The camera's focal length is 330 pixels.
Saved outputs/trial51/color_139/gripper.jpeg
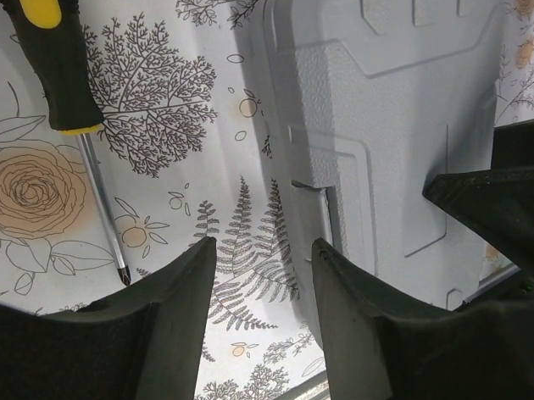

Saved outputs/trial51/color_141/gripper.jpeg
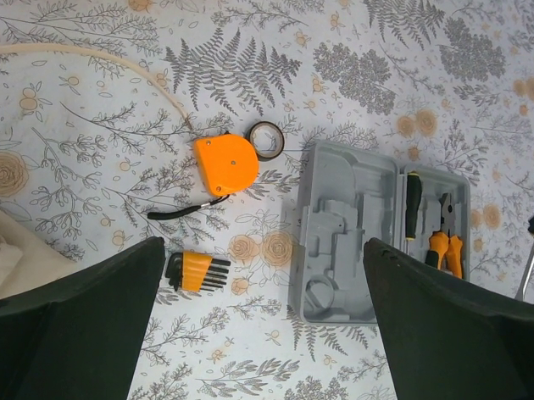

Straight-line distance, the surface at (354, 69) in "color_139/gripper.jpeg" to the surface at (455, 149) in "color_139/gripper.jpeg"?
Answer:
Approximately 0.076 m.
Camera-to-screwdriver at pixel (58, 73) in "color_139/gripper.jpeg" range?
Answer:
Its depth is about 0.110 m.
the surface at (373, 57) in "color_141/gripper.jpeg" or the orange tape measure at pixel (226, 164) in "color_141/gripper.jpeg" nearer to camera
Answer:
That's the orange tape measure at pixel (226, 164) in "color_141/gripper.jpeg".
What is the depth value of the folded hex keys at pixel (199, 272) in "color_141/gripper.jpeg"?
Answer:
About 0.317 m.
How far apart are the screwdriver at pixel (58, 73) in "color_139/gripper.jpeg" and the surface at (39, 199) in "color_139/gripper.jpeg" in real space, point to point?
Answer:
Roughly 0.052 m in a straight line.
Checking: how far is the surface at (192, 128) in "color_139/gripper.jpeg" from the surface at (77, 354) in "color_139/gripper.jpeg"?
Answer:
Around 0.116 m, point to point.
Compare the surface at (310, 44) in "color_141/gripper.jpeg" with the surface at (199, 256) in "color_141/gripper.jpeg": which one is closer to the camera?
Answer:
The surface at (199, 256) in "color_141/gripper.jpeg", it seems.
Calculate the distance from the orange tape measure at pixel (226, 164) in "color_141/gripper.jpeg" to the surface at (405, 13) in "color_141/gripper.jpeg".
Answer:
About 0.364 m, straight-line.
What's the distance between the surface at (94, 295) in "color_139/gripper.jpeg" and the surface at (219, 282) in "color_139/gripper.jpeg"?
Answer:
Best guess: 0.061 m.
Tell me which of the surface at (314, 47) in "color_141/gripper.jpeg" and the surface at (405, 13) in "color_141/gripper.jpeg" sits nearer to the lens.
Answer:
The surface at (314, 47) in "color_141/gripper.jpeg" is nearer.
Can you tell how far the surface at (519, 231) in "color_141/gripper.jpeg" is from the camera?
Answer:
Approximately 0.516 m.
